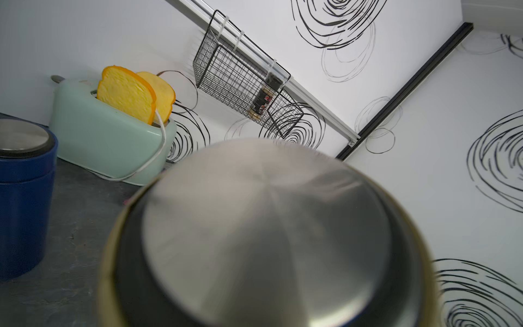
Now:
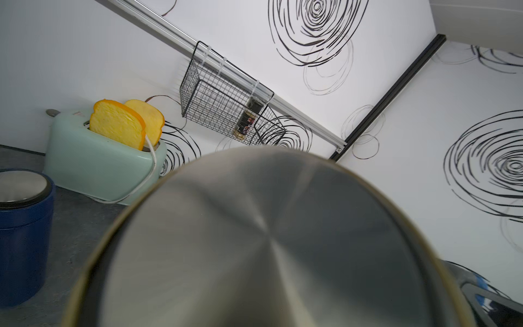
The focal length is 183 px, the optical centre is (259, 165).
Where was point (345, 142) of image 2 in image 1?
[358, 135]
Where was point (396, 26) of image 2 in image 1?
[422, 10]
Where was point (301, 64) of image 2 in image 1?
[321, 46]
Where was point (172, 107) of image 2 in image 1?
[183, 85]
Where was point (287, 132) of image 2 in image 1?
[300, 120]
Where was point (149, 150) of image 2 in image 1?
[159, 126]
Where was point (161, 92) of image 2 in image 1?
[174, 67]
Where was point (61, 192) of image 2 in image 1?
[63, 165]
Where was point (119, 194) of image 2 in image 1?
[125, 171]
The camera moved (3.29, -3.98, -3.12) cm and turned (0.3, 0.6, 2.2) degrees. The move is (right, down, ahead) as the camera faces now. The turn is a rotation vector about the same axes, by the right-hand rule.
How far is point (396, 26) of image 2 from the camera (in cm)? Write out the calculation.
Same point in image 1: (422, 10)
Lens distortion: small, but non-square pixels can throw off triangulation
Depth ~ 64.9 cm
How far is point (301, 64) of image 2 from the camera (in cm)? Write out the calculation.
Same point in image 1: (321, 46)
Lens distortion: small, but non-square pixels can throw off triangulation
Depth ~ 60.8 cm
